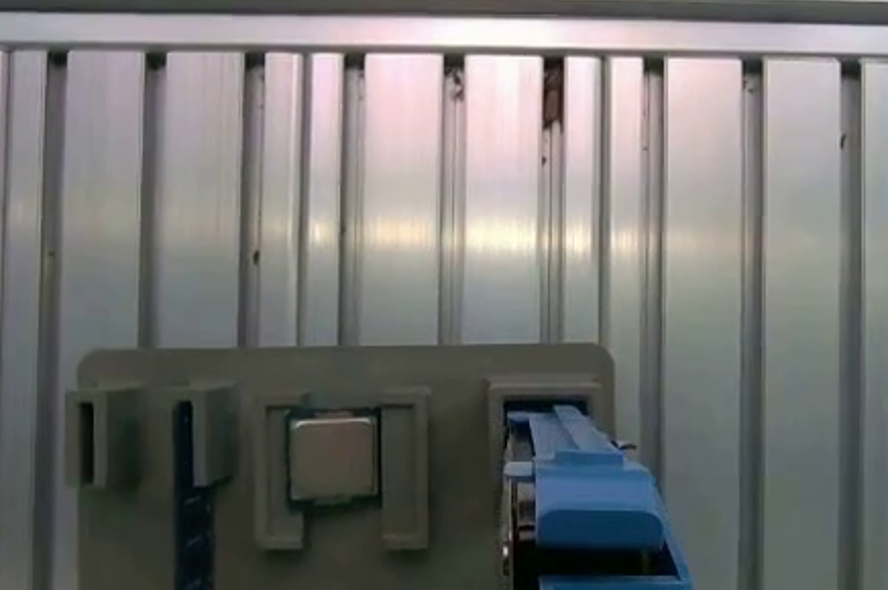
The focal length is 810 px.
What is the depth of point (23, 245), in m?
0.321
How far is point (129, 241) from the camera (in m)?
0.321
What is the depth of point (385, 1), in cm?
32.6
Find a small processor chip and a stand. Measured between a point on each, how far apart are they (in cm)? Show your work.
Small processor chip: at (335, 458), depth: about 30.2 cm
Stand: at (139, 385), depth: about 31.0 cm
Difference in the image plane: about 8.2 cm
Depth difference = 31.0 - 30.2 = 0.8 cm
Straight-line distance = sqrt(difference in the image plane^2 + depth difference^2) = sqrt(8.2^2 + 0.8^2) = 8.2 cm
